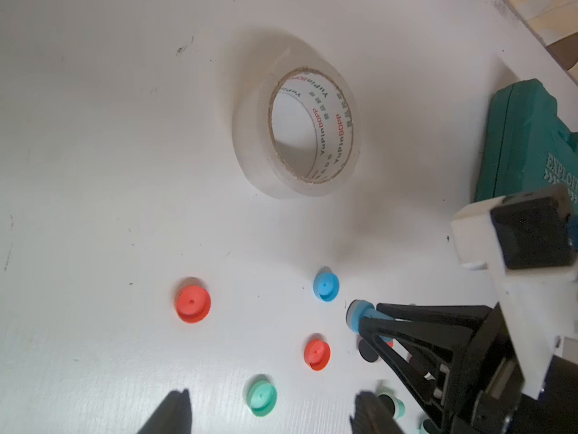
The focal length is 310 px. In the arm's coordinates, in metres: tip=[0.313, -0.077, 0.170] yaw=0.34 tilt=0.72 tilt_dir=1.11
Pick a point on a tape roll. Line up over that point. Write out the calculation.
Tape roll: pixel (250, 146)
Going straight down, the gripper lands at: (160, 306)
Offset right in the picture ~ 0.056 m
Offset up in the picture ~ 0.110 m
Picture right, in the arm's axes = (cos(yaw), sin(yaw)) = (cos(0.34), sin(0.34)) = (0.943, 0.333)
Picture up, in the arm's axes = (-sin(yaw), cos(yaw)) = (-0.333, 0.943)
Move = offset right * picture right + offset up * picture up = 0.056 * (0.943, 0.333) + 0.110 * (-0.333, 0.943) = (0.016, 0.122) m
New position = tip + move = (0.313, -0.077) + (0.016, 0.122) = (0.329, 0.045) m
Length of the move = sqrt(0.016**2 + 0.122**2) = 0.123 m
Lined up to begin with (within 0.02 m)? 0.123 >= 0.02, so no
